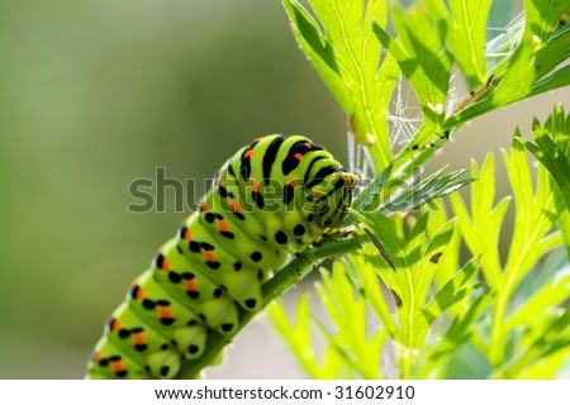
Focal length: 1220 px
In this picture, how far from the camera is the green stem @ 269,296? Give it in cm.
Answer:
13 centimeters or so.
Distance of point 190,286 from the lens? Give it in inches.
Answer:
It's about 7 inches away.
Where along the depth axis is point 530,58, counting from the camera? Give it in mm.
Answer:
I'd estimate 116 millimeters.
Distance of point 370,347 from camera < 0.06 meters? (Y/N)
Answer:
N
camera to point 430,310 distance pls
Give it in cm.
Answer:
12 centimeters from the camera.
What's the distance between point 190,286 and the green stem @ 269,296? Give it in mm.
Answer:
Estimated: 36 millimeters.
